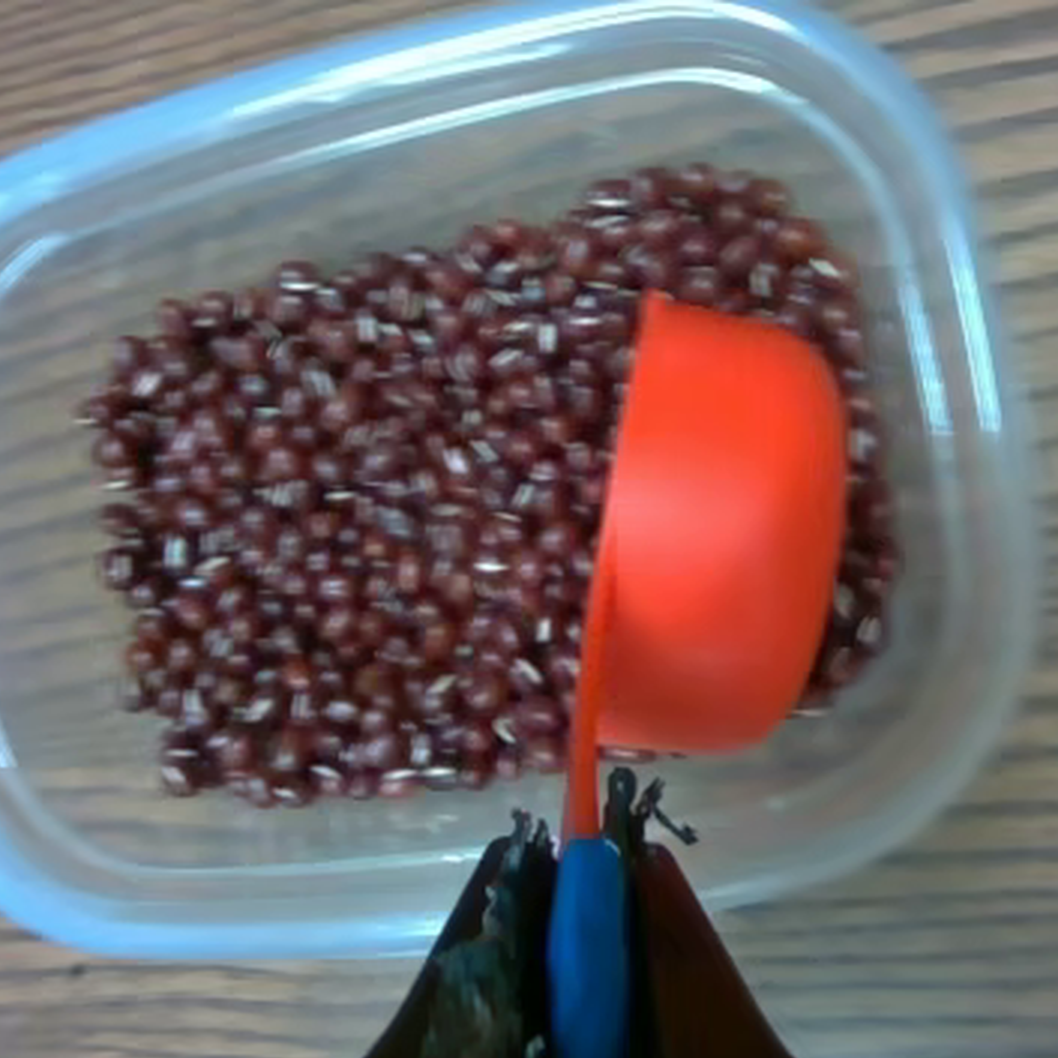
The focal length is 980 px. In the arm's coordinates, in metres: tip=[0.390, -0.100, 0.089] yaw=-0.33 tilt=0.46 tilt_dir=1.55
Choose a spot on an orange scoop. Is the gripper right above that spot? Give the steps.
Orange scoop: pixel (660, 699)
Where the gripper would land: (684, 720)
Offset right in the picture: about 0.002 m
Offset up in the picture: about 0.015 m
Picture right, in the arm's axes = (cos(yaw), sin(yaw)) = (cos(-0.33), sin(-0.33)) = (0.946, -0.324)
Picture up, in the arm's axes = (-sin(yaw), cos(yaw)) = (0.324, 0.946)
Move = offset right * picture right + offset up * picture up = 0.002 * (0.946, -0.324) + 0.015 * (0.324, 0.946) = (0.007, 0.014) m
Goal = tip + move = (0.390, -0.100) + (0.007, 0.014) = (0.397, -0.086) m
Distance to move = sqrt(0.007^2 + 0.014^2) = 0.016 m
Lined up (within 0.02 m)? 0.016 < 0.02, so yes
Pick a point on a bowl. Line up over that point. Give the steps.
Bowl: pixel (361, 864)
Where the gripper would land: (684, 720)
Offset right in the picture: about -0.066 m
Offset up in the picture: about -0.032 m
Picture right, in the arm's axes = (cos(yaw), sin(yaw)) = (cos(-0.33), sin(-0.33)) = (0.946, -0.324)
Picture up, in the arm's axes = (-sin(yaw), cos(yaw)) = (0.324, 0.946)
Move = offset right * picture right + offset up * picture up = -0.066 * (0.946, -0.324) + (-0.032) * (0.324, 0.946) = (-0.073, -0.009) m
Goal = tip + move = (0.390, -0.100) + (-0.073, -0.009) = (0.317, -0.109) m
Distance to move = sqrt((-0.073)^2 + (-0.009)^2) = 0.074 m
Already lined up (within 0.02 m)? 0.074 >= 0.02, so no
